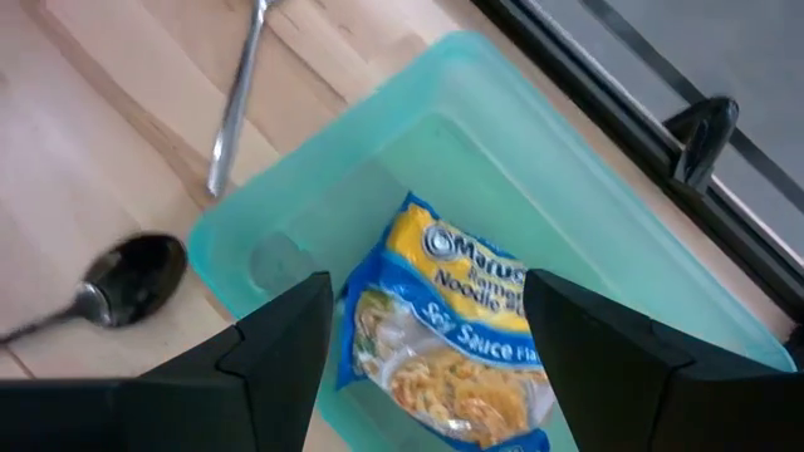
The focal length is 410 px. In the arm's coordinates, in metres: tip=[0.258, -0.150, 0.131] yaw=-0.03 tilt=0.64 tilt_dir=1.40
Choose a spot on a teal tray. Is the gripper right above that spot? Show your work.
Teal tray: at (591, 188)
Spot straight below the gripper: (400, 315)
Error right in the picture ≈ 0.136 m
Error up in the picture ≈ 0.088 m
Picture right, in the arm's axes = (cos(yaw), sin(yaw)) = (cos(-0.03), sin(-0.03)) = (1.000, -0.030)
Picture up, in the arm's axes = (-sin(yaw), cos(yaw)) = (0.030, 1.000)
Move = error right × picture right + error up × picture up = 0.136 × (1.000, -0.030) + 0.088 × (0.030, 1.000) = (0.139, 0.084) m
New position = tip + move = (0.258, -0.150) + (0.139, 0.084) = (0.397, -0.066) m
Length of the move = √(0.139² + 0.084²) = 0.162 m
Lined up (within 0.02 m)? 0.162 ≥ 0.02, so no
